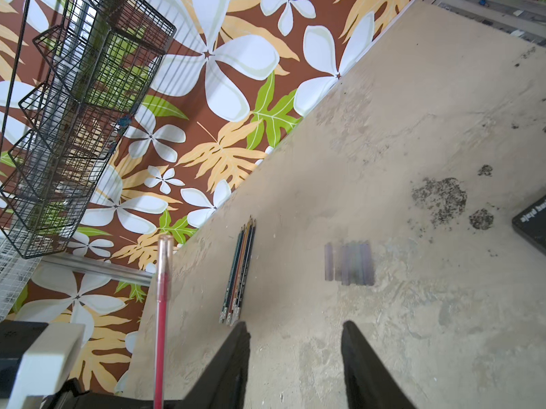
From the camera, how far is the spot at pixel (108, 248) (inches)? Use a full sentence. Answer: The z-distance from the camera to the spot at pixel (108, 248) is 33.6in.
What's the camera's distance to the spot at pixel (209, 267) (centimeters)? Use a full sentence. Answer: In this image, the depth of the spot at pixel (209, 267) is roughly 59.5cm.
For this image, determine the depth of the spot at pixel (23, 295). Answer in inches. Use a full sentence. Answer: The distance from the camera to the spot at pixel (23, 295) is 29.7in.
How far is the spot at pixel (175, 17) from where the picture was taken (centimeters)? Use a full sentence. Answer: The spot at pixel (175, 17) has a depth from the camera of 41.7cm.
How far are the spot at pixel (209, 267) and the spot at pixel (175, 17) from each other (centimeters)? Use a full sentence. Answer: Going straight from the spot at pixel (209, 267) to the spot at pixel (175, 17) covers 48.8cm.
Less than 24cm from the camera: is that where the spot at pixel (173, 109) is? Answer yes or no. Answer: no
